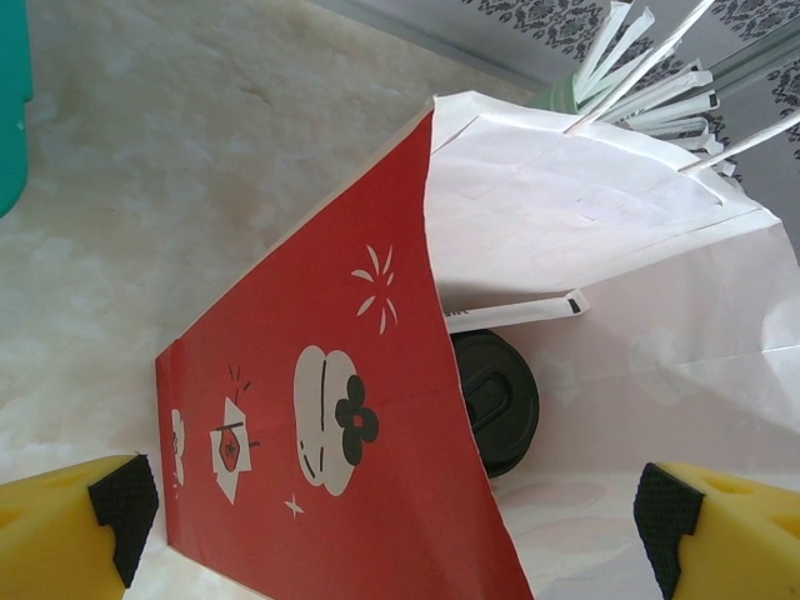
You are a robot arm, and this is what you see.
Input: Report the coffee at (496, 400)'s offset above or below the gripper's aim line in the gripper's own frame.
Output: 10.0 cm down
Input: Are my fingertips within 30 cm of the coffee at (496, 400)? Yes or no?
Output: Yes
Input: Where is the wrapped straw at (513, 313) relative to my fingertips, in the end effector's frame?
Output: 6.9 cm right, 6.0 cm down, 18.9 cm forward
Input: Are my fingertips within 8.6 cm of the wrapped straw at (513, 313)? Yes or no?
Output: No
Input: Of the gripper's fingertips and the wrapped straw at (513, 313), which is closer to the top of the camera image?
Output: The wrapped straw at (513, 313)
